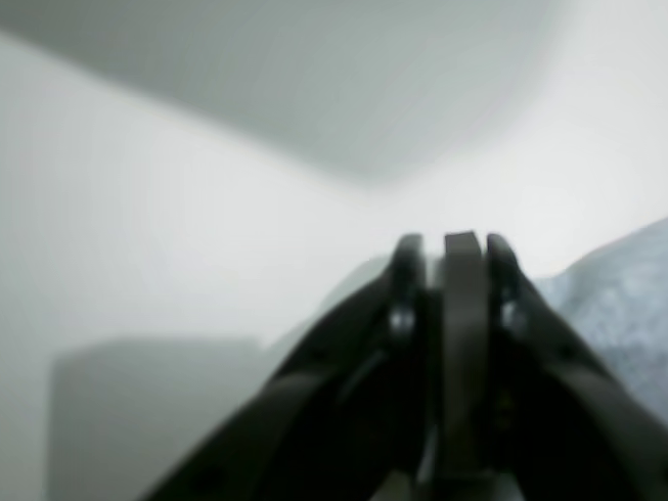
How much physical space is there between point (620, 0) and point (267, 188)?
111 mm

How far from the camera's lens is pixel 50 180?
0.546 feet

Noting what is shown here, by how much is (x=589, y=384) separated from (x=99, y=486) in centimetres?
13.8

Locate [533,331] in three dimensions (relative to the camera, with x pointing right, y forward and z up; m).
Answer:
(0.032, 0.084, -0.013)

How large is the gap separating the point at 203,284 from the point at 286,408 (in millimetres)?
91

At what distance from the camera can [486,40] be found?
15.0cm

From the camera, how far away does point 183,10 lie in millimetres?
165

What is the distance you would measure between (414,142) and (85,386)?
0.110 metres

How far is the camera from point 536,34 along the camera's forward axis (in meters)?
0.149

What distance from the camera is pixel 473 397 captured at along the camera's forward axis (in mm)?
93

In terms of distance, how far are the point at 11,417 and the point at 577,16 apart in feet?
0.614

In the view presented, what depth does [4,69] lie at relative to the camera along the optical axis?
0.570 ft

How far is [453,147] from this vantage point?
152 millimetres

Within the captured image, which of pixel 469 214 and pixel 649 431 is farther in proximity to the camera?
pixel 469 214

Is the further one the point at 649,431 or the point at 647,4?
the point at 647,4

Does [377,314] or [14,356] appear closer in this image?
[377,314]

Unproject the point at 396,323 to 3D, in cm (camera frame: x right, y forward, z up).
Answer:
(1.1, 9.2, -1.2)

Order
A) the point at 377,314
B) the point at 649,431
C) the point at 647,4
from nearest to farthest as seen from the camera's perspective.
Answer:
the point at 649,431 < the point at 377,314 < the point at 647,4

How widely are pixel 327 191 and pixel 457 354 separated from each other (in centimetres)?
7.6

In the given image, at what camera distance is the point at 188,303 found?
16.0cm

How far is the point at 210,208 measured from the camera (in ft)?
0.526

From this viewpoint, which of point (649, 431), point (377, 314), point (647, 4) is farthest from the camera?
point (647, 4)

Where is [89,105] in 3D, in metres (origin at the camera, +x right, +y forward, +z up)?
(-0.064, 0.168, 0.039)
